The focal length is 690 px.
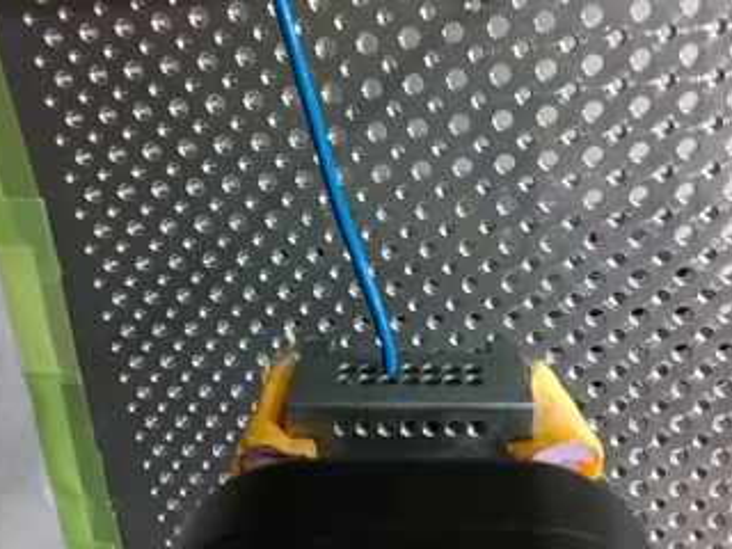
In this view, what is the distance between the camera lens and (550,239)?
1.089ft

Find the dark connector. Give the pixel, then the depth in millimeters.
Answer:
(410, 399), 112 millimeters

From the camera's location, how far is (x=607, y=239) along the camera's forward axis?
12.73 inches

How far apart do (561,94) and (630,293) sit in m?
0.101

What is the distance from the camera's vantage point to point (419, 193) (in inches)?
13.29

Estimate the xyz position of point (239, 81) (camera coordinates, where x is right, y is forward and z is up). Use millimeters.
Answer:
(-61, 341, 94)

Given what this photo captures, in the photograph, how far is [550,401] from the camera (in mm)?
118

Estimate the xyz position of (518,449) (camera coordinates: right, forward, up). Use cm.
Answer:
(2.5, 11.1, -2.9)

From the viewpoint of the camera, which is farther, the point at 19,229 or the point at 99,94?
the point at 19,229

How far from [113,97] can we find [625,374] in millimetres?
295

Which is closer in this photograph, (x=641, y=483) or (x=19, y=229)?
(x=641, y=483)

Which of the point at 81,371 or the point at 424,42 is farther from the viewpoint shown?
the point at 81,371

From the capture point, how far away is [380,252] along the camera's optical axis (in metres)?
0.353

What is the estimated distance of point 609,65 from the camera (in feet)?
0.981

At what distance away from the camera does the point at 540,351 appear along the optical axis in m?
0.350

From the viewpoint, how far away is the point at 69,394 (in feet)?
1.416

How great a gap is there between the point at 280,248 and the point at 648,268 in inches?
7.28

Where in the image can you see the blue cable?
[337,200]

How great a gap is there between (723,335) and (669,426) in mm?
56
